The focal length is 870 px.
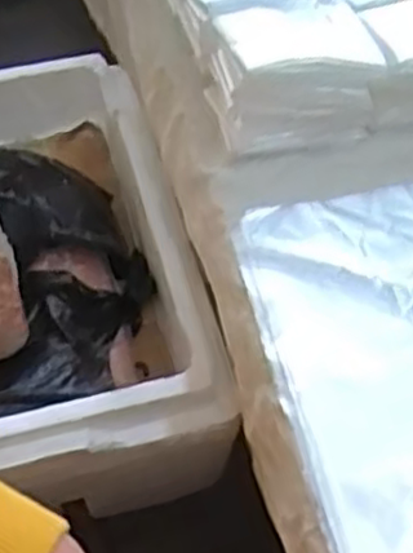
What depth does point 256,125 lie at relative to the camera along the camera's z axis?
510 mm

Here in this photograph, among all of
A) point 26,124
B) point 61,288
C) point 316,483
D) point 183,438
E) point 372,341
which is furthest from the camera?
point 26,124

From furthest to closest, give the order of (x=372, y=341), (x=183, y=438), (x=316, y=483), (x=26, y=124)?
(x=26, y=124)
(x=183, y=438)
(x=372, y=341)
(x=316, y=483)

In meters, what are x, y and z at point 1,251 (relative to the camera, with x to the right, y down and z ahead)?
(-0.128, -0.016, 0.539)

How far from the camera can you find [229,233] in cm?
48.3

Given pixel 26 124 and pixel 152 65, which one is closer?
pixel 152 65

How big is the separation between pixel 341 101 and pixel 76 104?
241 mm

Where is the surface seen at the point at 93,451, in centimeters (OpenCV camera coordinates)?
(-6.4, 10.0, 49.1)

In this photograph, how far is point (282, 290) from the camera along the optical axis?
45.4cm

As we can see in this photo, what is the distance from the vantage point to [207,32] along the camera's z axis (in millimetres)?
524

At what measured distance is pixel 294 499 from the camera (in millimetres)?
409

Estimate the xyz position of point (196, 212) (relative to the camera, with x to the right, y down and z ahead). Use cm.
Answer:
(-0.6, -3.8, 51.6)

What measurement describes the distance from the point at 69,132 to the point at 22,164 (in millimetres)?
69

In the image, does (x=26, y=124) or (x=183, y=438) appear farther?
(x=26, y=124)

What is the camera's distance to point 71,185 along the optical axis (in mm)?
613

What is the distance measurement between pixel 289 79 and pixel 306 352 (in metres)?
0.158

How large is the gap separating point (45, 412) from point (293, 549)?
0.523 feet

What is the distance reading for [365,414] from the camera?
0.405m

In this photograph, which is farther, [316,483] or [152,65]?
[152,65]

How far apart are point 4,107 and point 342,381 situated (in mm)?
371

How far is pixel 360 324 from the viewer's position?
1.430 feet

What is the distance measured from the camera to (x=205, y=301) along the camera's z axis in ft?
1.775

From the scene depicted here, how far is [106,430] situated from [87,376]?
0.173 feet
